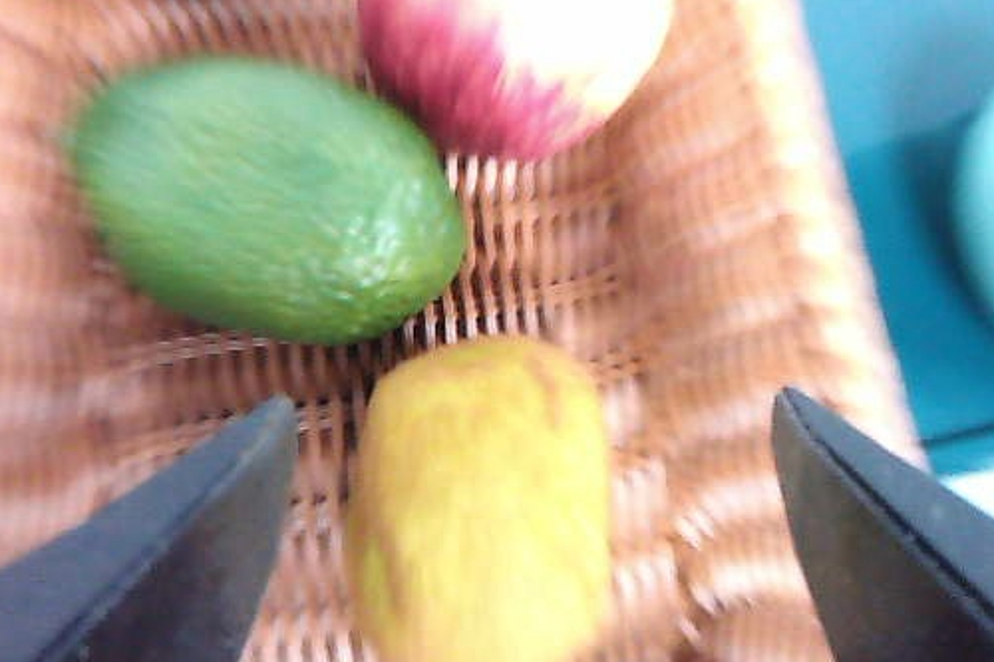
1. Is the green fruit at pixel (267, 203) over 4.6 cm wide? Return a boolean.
true
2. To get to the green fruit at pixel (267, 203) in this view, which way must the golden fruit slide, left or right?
left
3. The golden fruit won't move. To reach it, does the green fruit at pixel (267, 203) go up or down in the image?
down
